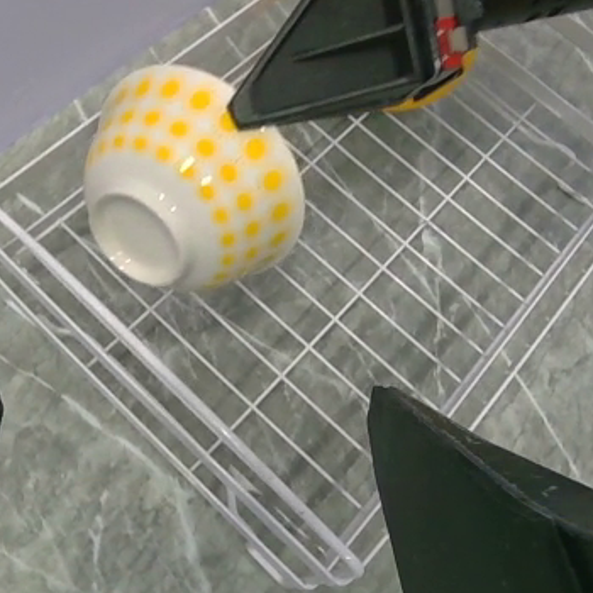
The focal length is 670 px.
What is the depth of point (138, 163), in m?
0.291
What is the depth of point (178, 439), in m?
0.418
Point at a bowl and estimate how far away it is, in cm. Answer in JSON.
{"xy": [193, 197], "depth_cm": 28.7}
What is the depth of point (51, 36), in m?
0.448
